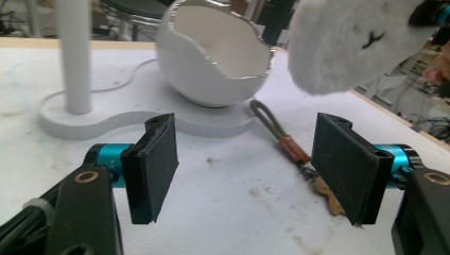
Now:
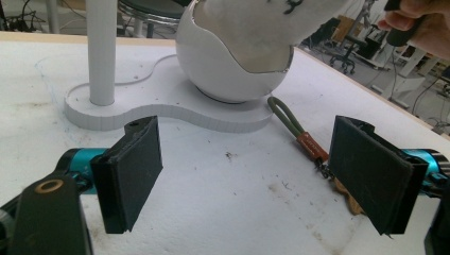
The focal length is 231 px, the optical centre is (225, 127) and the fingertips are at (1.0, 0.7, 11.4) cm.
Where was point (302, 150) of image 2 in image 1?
[284, 152]
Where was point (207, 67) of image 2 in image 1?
[186, 72]
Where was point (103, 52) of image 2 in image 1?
[77, 57]
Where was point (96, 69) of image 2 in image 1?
[70, 75]
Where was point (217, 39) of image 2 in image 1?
[195, 44]
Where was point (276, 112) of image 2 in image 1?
[258, 115]
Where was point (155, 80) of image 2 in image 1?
[135, 85]
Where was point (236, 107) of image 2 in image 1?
[218, 112]
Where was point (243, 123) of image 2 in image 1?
[225, 128]
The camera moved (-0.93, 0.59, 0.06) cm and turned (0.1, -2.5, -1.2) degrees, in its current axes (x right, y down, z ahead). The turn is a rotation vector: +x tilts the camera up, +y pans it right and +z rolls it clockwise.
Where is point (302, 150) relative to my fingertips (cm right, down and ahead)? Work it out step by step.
In image 1: (284, 152)
Lens distortion: small
Corrected for the turn = (284, 152) rotated by (-0.1, 2.5, 1.2) degrees = (294, 154)
Disparity in x = 294 − 302 = -8 px, too small to triangulate
Depth ≈ 27.7 cm
Right of the camera = (x − centre x) × depth ÷ focal length = (302 − 225) × 27.7 ÷ 231 = 9.2 cm
Down from the camera = (y − centre y) × depth ÷ focal length = (150 − 127) × 27.7 ÷ 231 = 2.8 cm
Offset = (right, down, depth) − fingertips = (9.2, 2.8, 27.7) − (1.0, 0.7, 11.4) = (8.2, 2.1, 16.3) cm
If I closed now, would that point be between the fingertips? no
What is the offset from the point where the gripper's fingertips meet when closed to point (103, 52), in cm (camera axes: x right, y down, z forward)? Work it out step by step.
In image 1: (77, 57)
Lens distortion: small
Corrected for the turn = (77, 57) rotated by (-0.1, 2.5, 1.2) degrees = (92, 56)
Disparity in x = 92 − 103 = -11 px
Pixels from centre = 92 − 225 = -133 px
Depth = (focal length × move right − pixels from centre × move ahead) ÷ disparity = (231 × (-0.93) − (-133) × 0.06) ÷ (-11) = (-214.83 − (-7.98)) ÷ (-11) = -206.85 ÷ (-11) = 18.8 cm
Right of the camera = (x − centre x) × depth ÷ focal length = (103 − 225) × 18.8 ÷ 231 = -9.9 cm
Down from the camera = (y − centre y) × depth ÷ focal length = (52 − 127) × 18.8 ÷ 231 = -6.1 cm
Offset = (right, down, depth) − fingertips = (-9.9, -6.1, 18.8) − (1.0, 0.7, 11.4) = (-10.9, -6.8, 7.4) cm
If I closed now, would that point be between the fingertips? no
